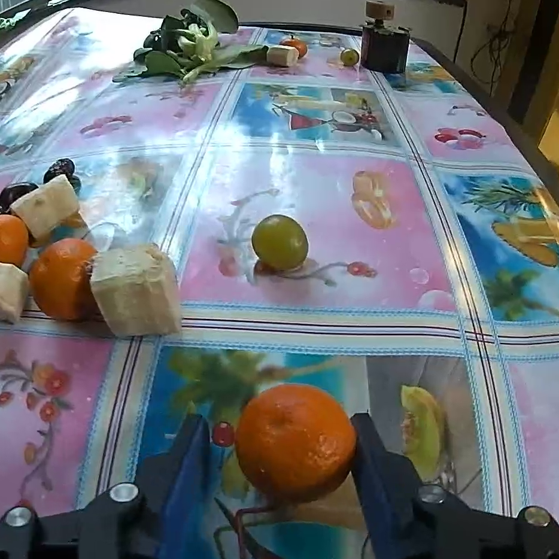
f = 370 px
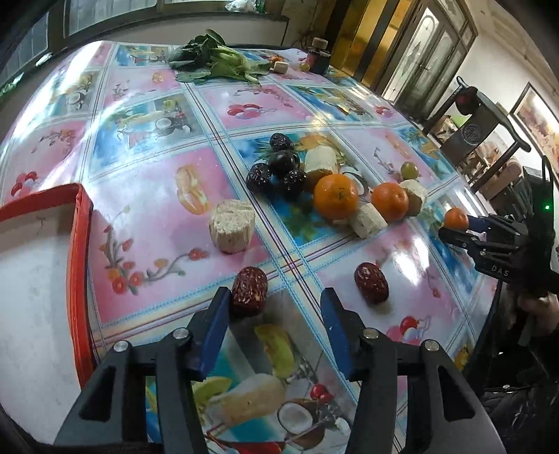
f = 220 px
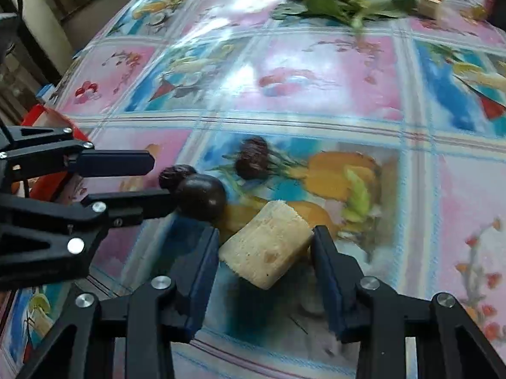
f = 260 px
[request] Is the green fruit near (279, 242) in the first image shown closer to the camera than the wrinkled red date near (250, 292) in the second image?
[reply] No
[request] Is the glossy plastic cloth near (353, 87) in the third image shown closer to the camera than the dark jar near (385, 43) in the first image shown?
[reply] Yes
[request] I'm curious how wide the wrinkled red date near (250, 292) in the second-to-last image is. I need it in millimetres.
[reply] 19 mm
